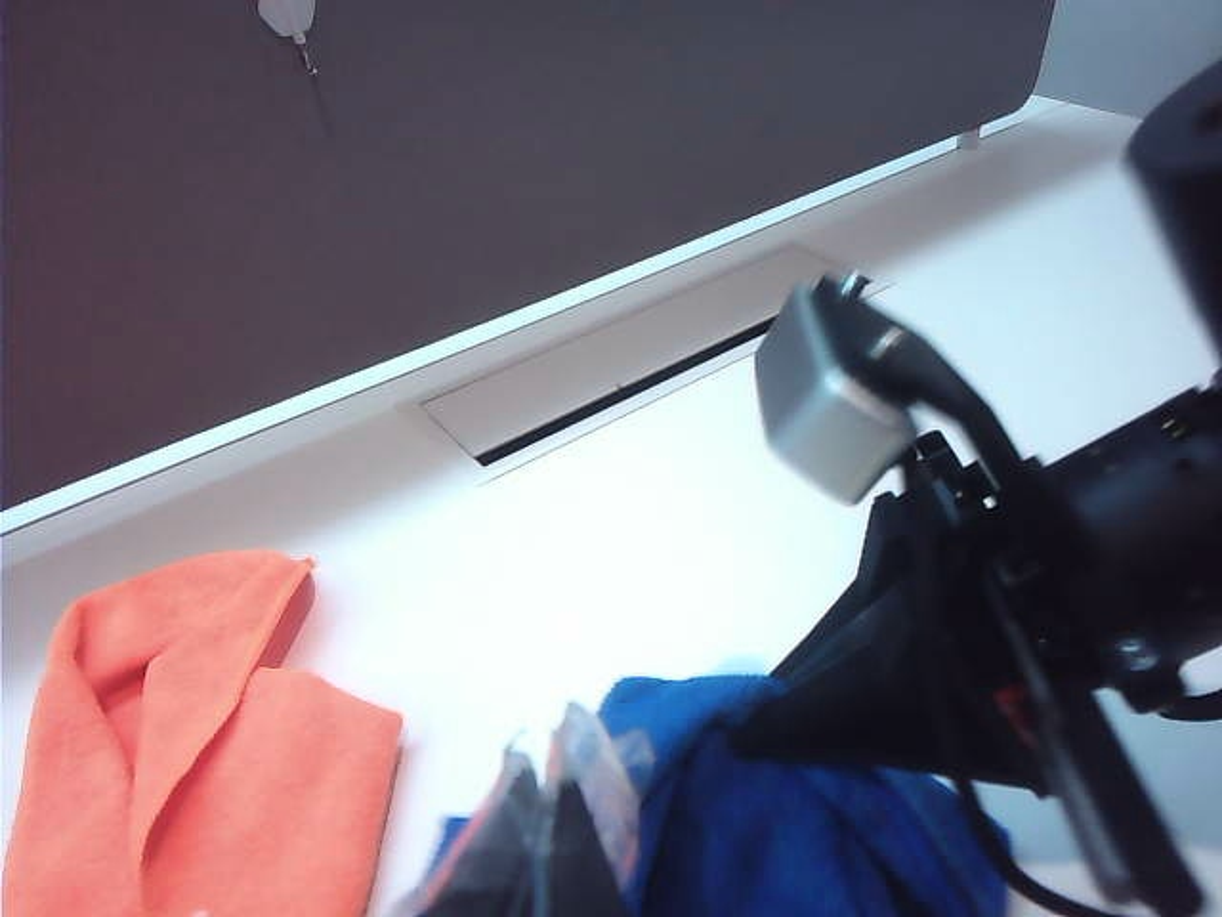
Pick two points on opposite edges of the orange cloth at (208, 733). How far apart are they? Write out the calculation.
Real span ≈ 16.5 cm
Endpoints: (29, 733), (400, 733)
Span in the image = 400 − 29 = 371 px
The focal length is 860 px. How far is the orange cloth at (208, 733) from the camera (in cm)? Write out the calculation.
Depth = focal length × real span / span in the image = 860 × 16.5 / 371 = 38.2 cm
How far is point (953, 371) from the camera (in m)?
0.195
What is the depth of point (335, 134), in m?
0.519
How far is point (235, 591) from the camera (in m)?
0.437
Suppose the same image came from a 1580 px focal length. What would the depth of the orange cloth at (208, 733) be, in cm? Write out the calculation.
Depth = focal length × real span / span in the image = 1580 × 16.5 / 371 = 70.3 cm
